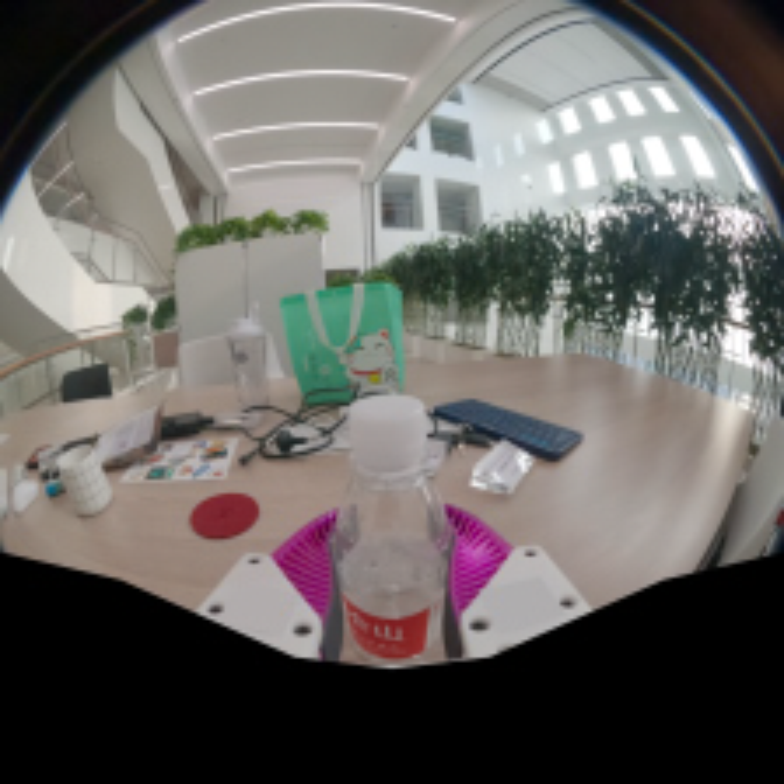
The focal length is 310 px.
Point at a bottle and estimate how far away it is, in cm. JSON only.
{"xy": [393, 540], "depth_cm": 9.6}
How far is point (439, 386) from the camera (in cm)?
78.9
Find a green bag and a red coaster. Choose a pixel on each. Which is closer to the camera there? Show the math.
Green bag: at (344, 337), depth ≈ 61.9 cm
Red coaster: at (225, 516), depth ≈ 28.4 cm
Depths: 28.4 < 61.9
Answer: red coaster
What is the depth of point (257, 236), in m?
2.53
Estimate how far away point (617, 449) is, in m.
0.39
